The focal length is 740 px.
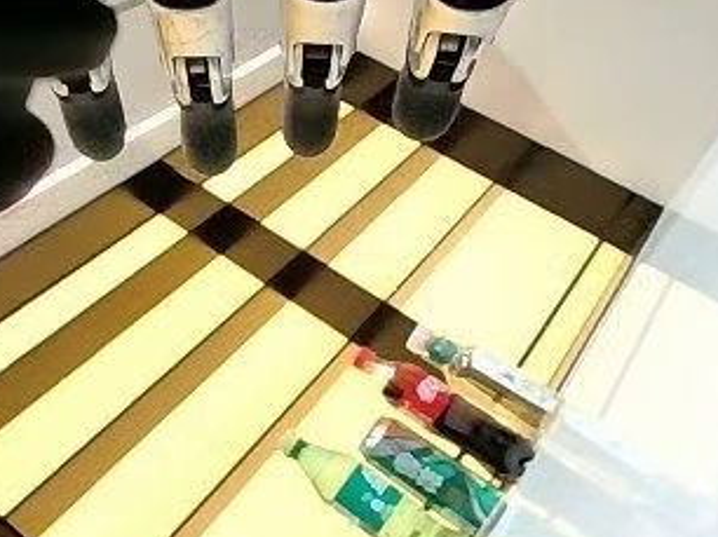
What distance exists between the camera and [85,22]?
0.211ft

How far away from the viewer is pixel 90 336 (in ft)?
3.267

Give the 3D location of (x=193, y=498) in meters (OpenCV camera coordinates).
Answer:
(-0.205, 0.290, 0.890)

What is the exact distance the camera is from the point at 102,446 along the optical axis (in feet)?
2.942

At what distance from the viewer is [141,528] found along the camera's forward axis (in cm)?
84.4

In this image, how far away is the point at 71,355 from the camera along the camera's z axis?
0.967 meters

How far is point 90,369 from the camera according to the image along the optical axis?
96.3 centimetres

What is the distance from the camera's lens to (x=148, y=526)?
849 millimetres

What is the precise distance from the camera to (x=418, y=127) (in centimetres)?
17.9

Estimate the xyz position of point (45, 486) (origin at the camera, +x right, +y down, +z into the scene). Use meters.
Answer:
(-0.380, 0.266, 0.835)

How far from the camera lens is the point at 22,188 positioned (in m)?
0.063
